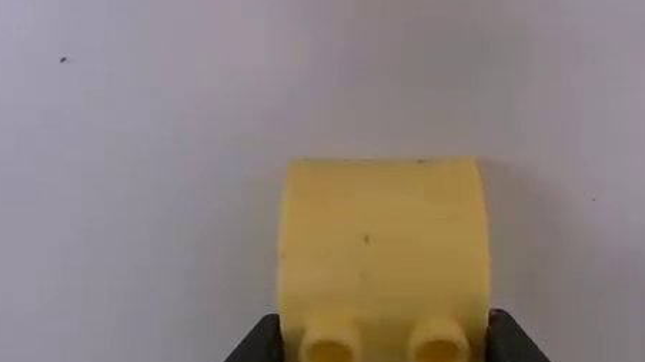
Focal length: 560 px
State the distance between the gripper fingertips and the yellow block located at x=381, y=252. -> 2.3 centimetres.
